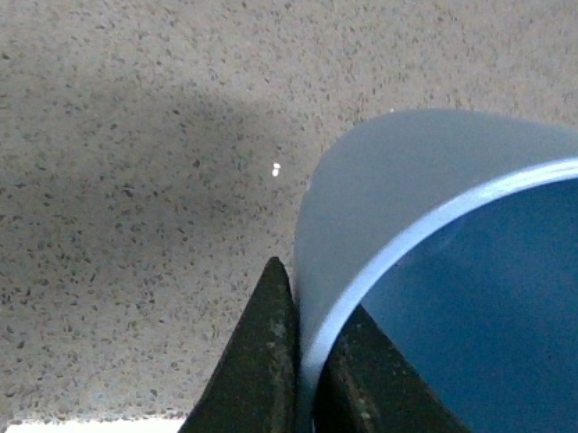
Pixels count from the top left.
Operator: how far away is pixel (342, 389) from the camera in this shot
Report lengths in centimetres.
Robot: Its depth is about 7.1cm.
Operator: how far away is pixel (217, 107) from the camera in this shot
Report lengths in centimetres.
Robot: Its depth is about 25.4cm.
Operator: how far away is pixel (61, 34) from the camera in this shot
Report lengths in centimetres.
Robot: Its depth is about 22.0cm.
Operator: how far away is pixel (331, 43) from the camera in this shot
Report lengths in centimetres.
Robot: Its depth is about 29.6cm.
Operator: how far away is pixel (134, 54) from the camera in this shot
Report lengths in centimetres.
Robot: Its depth is about 23.6cm.
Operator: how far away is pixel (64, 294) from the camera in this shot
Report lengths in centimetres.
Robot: Its depth is about 20.9cm.
